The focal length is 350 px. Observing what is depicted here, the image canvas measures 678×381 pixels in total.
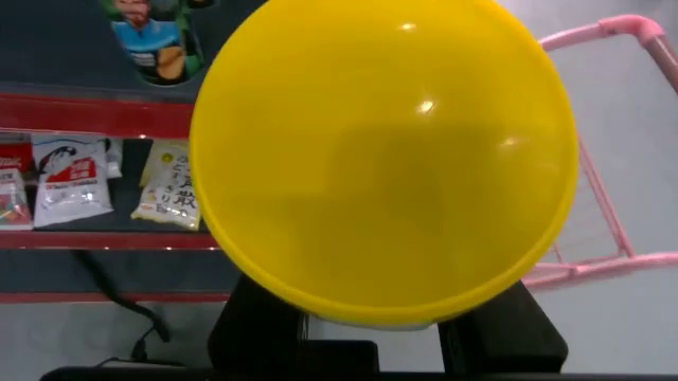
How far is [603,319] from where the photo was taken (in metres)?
1.33

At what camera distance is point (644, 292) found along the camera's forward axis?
1397mm

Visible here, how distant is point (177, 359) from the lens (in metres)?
1.07

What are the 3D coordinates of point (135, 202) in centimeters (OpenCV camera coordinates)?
(-41.6, 2.3, 72.5)

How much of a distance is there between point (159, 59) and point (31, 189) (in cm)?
59.7

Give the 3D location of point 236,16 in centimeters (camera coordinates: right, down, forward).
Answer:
(-11.4, -20.1, 40.0)

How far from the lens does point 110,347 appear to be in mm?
1055

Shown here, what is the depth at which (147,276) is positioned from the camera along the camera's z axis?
106.8cm

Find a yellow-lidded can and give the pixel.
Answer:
(384,159)

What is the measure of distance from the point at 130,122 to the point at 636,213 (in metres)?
1.94

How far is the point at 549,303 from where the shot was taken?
1313 millimetres

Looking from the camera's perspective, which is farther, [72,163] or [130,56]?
[72,163]

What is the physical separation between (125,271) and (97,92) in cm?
90.3

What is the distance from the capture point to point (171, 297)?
3.552 ft

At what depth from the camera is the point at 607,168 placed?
1.56 m

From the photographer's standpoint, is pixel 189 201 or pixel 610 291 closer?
pixel 189 201

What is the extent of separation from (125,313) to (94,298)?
0.10 meters

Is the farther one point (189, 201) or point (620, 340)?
point (620, 340)
